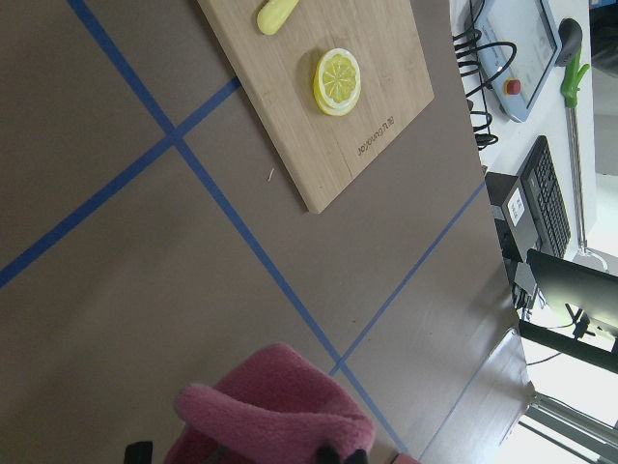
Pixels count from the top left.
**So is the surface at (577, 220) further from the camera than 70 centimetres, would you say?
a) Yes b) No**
a) Yes

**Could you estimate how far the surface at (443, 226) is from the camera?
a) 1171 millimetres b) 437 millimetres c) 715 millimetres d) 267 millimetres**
c) 715 millimetres

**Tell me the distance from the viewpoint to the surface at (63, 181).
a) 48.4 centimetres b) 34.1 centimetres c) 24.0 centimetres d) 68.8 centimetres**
b) 34.1 centimetres

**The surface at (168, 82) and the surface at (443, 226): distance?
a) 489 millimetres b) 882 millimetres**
a) 489 millimetres

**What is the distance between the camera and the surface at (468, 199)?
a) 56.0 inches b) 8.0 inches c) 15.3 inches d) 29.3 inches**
d) 29.3 inches

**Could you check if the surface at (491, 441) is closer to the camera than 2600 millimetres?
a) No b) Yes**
b) Yes

